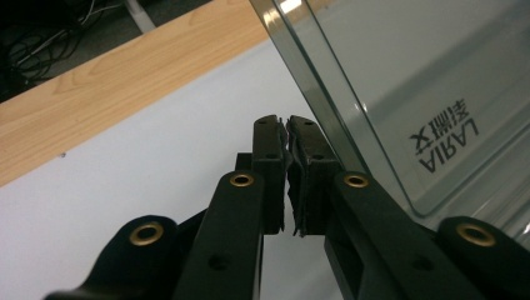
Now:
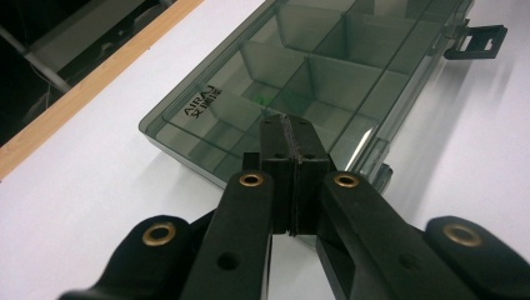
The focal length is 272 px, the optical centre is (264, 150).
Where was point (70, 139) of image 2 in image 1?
[185, 124]
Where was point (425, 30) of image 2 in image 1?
out of view
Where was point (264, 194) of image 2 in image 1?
on the gripper
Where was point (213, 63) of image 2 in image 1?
out of view
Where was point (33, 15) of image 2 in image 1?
out of view
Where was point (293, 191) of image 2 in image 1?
on the gripper
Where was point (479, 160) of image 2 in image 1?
out of view
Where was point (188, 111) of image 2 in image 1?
out of view
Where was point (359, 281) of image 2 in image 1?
on the gripper
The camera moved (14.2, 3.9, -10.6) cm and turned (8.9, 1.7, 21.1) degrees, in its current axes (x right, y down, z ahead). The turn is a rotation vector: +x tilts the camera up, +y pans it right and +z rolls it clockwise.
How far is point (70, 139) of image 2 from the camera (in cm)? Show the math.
In image 1: (185, 124)
Lens distortion: small
Corrected for the turn = (185, 124) rotated by (-8.9, -1.7, -21.1) degrees = (179, 197)
Shift in x = 179 - 70 = 109 px
Pixels from centre = 179 - 264 = -85 px
Depth = (focal length * move right - pixels from centre * move ahead) / shift = (272 * 14.2 - (-85) * (-10.6)) / 109 = (3862.4 - 901) / 109 = 2961.4 / 109 = 27.2 cm
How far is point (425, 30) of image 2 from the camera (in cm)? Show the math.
In image 1: out of view, so can't triangulate
Depth: about 15.6 cm
